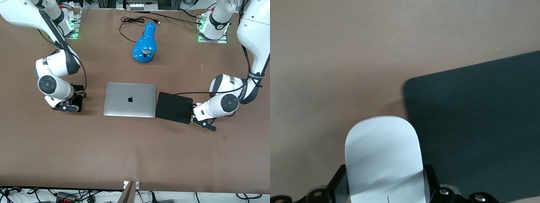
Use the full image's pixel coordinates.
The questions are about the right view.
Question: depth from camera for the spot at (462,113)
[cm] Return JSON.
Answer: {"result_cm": 18.9}

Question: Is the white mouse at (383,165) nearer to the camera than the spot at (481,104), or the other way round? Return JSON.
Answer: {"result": "white mouse at (383,165)"}

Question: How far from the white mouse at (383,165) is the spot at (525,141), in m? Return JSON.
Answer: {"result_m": 0.153}

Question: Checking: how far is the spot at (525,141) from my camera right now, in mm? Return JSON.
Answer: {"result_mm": 204}

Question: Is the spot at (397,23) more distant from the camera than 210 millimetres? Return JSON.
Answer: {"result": false}

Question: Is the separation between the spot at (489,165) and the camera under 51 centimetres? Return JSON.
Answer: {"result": true}

